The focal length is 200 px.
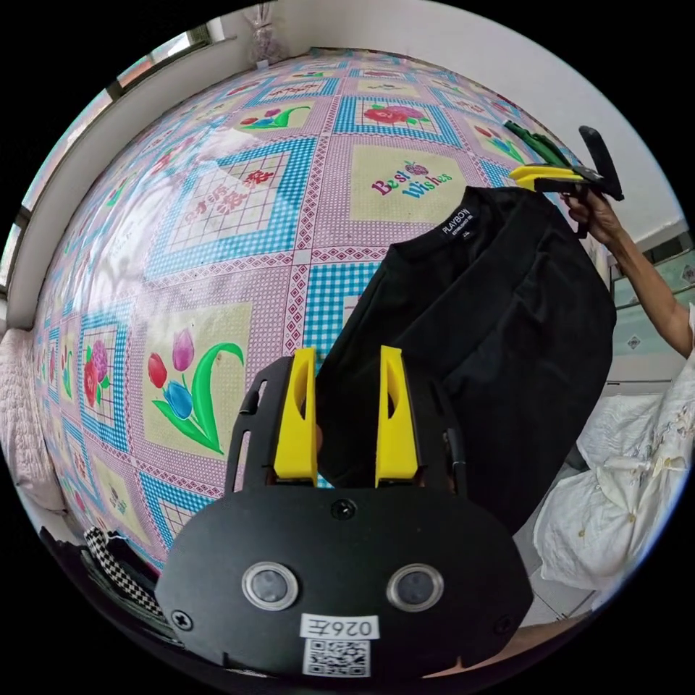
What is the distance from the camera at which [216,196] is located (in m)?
0.22

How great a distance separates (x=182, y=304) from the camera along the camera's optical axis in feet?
0.70

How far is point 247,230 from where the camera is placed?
8.63 inches

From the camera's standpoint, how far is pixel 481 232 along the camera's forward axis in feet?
0.65

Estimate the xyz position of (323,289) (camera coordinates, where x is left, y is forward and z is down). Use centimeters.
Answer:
(2.9, 21.2, -6.9)

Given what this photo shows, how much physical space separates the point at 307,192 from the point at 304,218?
51 mm

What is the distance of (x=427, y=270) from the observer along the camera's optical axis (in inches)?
7.75

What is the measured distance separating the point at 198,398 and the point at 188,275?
16.6cm

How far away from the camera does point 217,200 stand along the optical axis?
22.4 centimetres

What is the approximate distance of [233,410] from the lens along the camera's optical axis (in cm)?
20.0

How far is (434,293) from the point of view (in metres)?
0.20

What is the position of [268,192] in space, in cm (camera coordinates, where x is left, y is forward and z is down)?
(11.6, 22.2, -22.9)

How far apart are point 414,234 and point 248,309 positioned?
215mm

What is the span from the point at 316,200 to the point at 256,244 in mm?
97

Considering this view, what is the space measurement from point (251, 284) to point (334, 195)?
0.16 meters

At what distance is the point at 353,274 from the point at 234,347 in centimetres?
15.5

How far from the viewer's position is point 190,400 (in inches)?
7.91

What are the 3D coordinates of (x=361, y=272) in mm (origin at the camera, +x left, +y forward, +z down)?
(-13, 211, -88)
